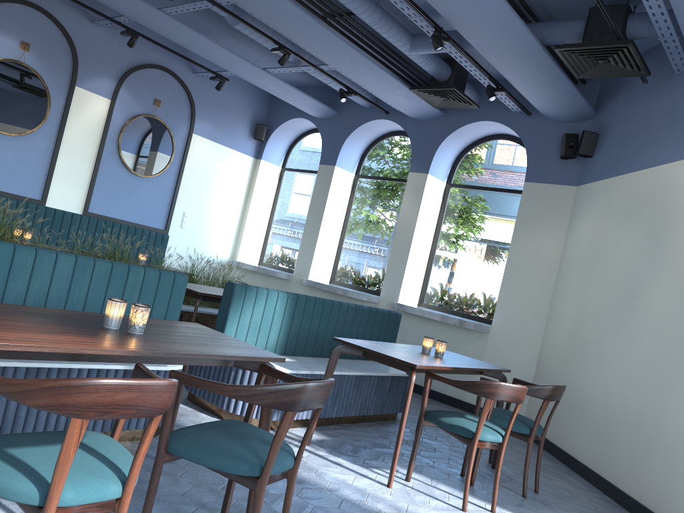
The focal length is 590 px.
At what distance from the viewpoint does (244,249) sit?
9.64 metres

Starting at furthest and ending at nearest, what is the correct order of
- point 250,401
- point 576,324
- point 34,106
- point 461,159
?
point 461,159 → point 34,106 → point 576,324 → point 250,401

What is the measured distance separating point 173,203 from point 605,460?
644 cm

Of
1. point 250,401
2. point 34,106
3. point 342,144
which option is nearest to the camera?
point 250,401

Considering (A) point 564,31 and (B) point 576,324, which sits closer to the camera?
(A) point 564,31

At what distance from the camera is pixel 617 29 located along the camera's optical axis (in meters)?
4.47

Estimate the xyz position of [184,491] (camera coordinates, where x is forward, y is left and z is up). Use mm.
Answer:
(2848, 756, -1129)

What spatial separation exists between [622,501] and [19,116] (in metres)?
7.20

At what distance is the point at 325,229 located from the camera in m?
8.64

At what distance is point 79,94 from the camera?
7368mm

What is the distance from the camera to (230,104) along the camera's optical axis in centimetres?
911

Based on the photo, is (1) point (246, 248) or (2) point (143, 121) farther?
(1) point (246, 248)

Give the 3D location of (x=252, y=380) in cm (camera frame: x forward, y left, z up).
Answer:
(408, 61, -85)

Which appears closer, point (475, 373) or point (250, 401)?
point (250, 401)

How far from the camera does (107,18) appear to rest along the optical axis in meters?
6.93

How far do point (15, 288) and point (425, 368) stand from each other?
237cm

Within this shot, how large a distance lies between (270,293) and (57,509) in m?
2.91

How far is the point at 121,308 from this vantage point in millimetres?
2434

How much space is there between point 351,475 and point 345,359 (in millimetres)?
1706

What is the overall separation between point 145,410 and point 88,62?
6.92 m

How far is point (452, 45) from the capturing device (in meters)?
5.51

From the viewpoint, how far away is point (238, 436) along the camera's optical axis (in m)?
2.30

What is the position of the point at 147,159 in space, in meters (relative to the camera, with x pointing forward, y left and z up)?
(8.19, 2.69, 1.33)
